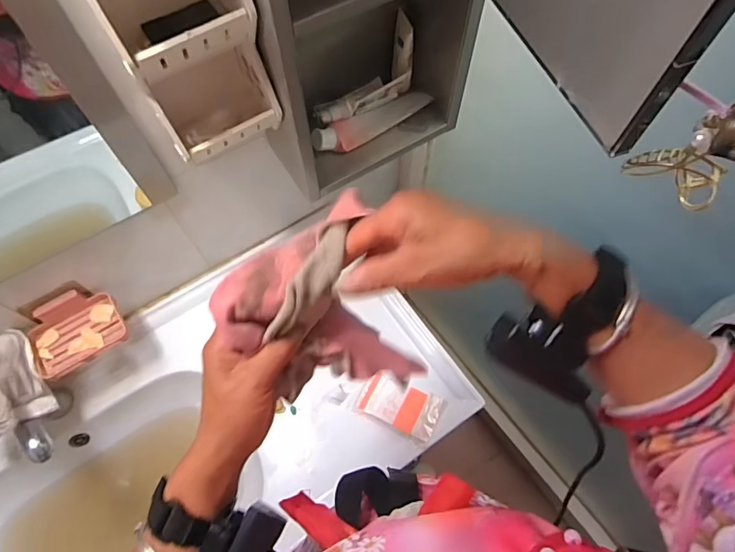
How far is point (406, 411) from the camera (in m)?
0.723
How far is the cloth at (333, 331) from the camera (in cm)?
36.2
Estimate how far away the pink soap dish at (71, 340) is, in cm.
67.9
